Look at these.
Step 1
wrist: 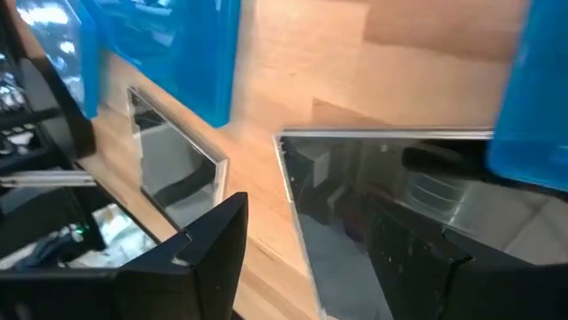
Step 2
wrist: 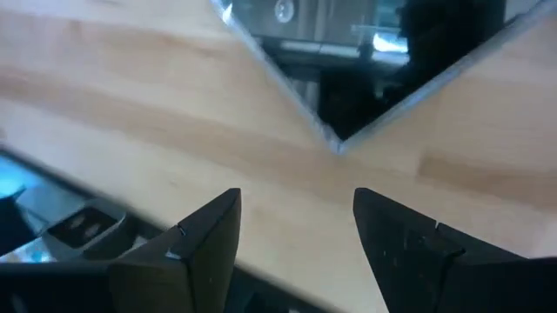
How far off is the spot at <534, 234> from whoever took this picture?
4.4 inches
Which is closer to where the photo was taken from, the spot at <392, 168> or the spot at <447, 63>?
the spot at <447, 63>
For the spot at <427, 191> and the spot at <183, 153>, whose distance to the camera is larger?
the spot at <183, 153>
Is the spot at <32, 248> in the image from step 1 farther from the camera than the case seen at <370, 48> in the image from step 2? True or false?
true
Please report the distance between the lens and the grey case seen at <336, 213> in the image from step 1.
6.5 inches
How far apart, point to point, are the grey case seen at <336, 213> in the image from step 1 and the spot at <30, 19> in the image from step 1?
14.9 inches
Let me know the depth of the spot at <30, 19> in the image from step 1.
12.2 inches
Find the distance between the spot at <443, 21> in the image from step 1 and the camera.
3.8 inches
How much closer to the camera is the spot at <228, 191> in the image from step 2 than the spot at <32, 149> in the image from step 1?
16.8 inches
